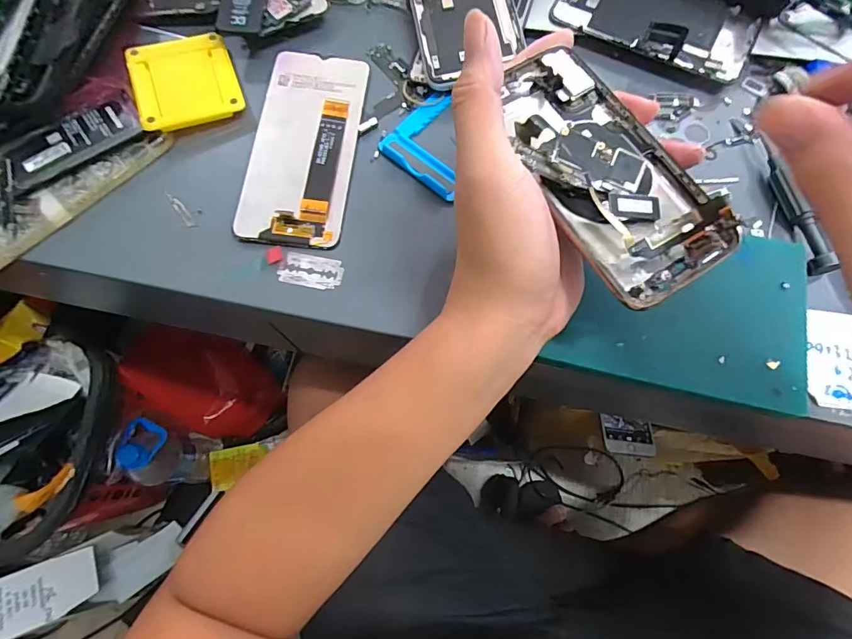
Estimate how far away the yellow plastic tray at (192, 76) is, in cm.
33.2
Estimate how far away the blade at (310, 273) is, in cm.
29.7
